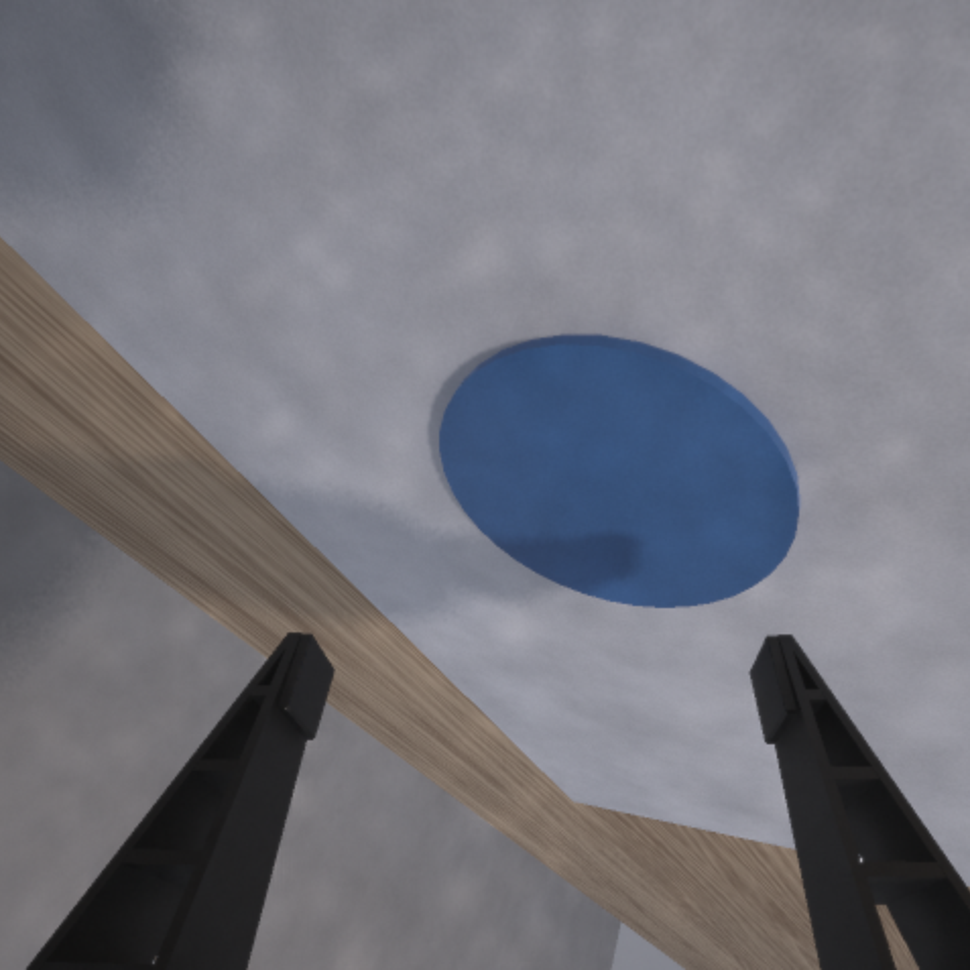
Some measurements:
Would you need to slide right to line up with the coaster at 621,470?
yes

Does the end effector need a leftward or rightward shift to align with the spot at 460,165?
left

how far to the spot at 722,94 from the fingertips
10.6cm

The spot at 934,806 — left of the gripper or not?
no

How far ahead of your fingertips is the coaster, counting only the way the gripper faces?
3.9cm

